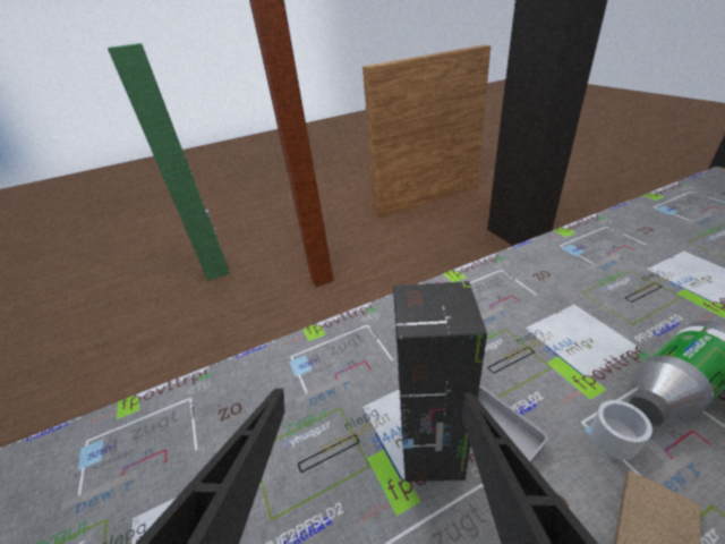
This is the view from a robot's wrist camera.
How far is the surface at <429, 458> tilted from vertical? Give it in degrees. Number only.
0
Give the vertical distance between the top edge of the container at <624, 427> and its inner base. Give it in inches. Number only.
1.0
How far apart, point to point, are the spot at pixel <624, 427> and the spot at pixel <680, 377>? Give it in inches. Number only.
2.8
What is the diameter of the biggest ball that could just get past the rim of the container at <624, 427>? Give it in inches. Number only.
1.4
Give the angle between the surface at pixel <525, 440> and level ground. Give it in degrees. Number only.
0
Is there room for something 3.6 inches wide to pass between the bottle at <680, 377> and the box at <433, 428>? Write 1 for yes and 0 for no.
1
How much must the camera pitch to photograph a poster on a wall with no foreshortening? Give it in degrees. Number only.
36
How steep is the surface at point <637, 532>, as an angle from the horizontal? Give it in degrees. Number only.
0
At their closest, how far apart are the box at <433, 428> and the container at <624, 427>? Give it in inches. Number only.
5.2
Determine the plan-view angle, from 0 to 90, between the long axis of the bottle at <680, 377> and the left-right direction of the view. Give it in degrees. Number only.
33
